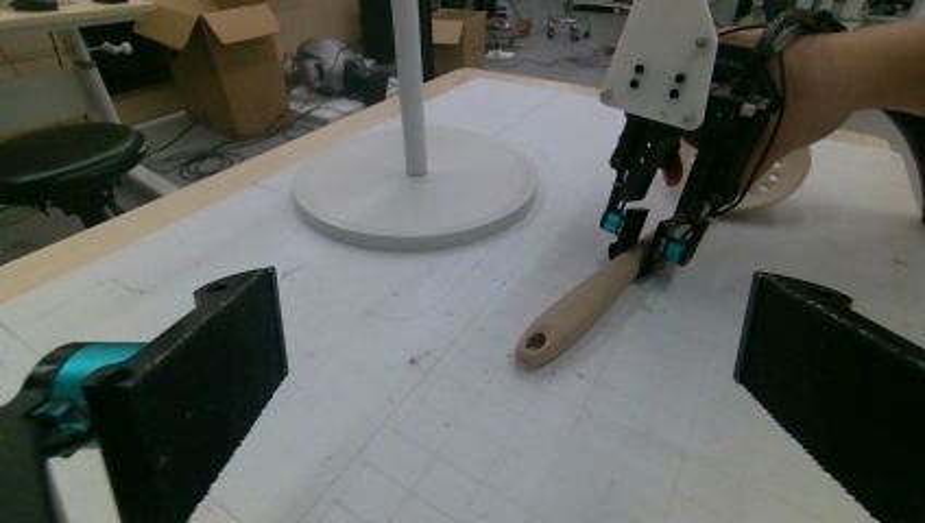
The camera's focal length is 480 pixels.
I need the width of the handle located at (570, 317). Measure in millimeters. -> 21 millimeters.
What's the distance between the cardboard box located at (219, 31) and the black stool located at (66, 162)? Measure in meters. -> 1.15 meters.
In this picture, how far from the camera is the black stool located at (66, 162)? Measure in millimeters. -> 942 millimeters.
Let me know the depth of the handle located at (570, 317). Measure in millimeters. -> 262 millimeters.
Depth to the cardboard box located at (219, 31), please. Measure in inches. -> 72 inches.
